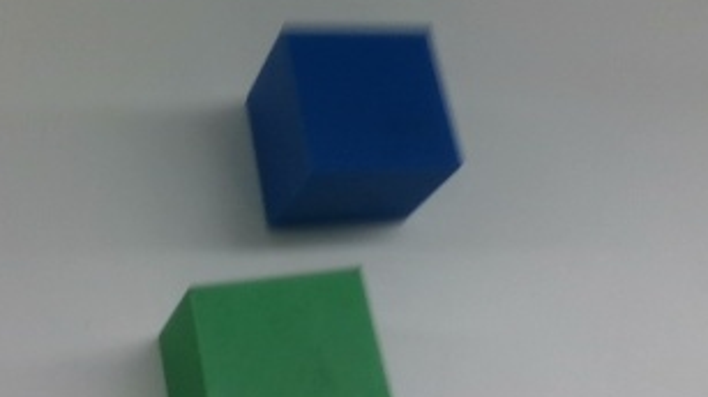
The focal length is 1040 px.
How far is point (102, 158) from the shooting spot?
1.050 feet

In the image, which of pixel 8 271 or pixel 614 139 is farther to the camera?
pixel 614 139

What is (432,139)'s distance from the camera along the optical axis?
302 millimetres

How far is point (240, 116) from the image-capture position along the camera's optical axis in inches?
13.29

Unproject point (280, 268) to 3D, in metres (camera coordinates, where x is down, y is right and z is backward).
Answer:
(0.022, -0.023, -0.326)

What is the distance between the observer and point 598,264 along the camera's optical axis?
358 mm

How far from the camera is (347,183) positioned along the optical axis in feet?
0.981

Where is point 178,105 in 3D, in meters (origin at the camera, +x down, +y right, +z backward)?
(-0.030, -0.056, -0.333)

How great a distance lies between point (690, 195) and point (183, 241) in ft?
0.595

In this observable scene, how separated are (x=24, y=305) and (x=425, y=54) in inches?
5.48

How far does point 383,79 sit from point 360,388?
3.53 inches

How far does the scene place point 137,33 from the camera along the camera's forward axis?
13.25 inches

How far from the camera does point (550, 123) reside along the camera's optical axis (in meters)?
0.370

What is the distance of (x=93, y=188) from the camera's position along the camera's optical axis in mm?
317

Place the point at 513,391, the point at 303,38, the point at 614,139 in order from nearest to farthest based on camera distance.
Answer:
the point at 303,38, the point at 513,391, the point at 614,139

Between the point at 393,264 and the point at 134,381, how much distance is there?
90 mm

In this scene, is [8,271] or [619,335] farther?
[619,335]

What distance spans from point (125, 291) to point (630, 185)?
179mm

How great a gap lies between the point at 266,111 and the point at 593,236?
12.3 cm

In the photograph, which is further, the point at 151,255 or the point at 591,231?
the point at 591,231

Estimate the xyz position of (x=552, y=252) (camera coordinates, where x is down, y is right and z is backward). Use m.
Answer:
(0.018, 0.066, -0.355)

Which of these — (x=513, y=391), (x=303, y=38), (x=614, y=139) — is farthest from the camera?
(x=614, y=139)

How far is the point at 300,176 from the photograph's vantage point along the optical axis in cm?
29.5
